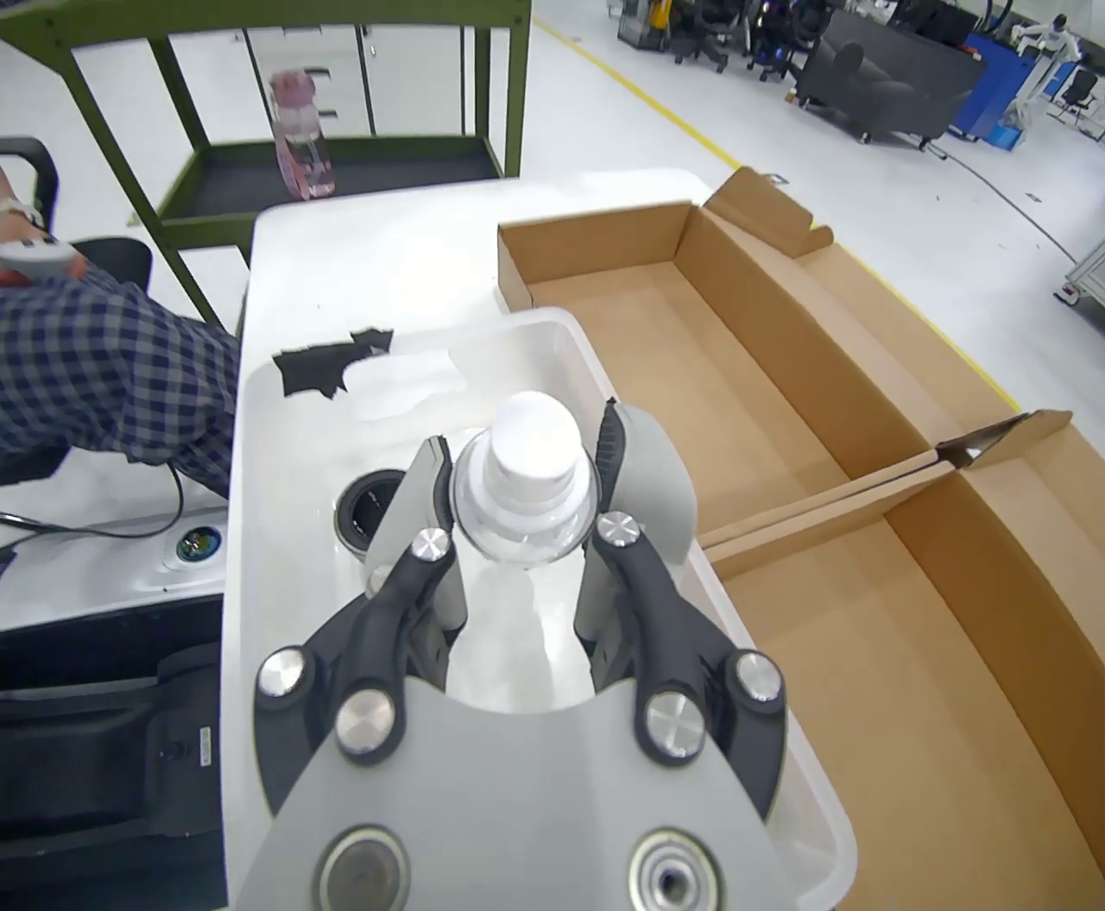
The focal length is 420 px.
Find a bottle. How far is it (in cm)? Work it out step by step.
Pixel: (297, 131)
Edge pixels: (275, 140), (320, 130)
Span in the image = √((320 − 275)² + (140 − 130)²) = 46 px
Physical span ≈ 8.7 cm
Distance from the camera = focal length × physical span ÷ span in the image = 420 × 8.7 ÷ 46 = 79.4 cm
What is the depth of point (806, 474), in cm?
31.3
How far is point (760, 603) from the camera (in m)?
0.26
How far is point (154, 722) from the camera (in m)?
0.46
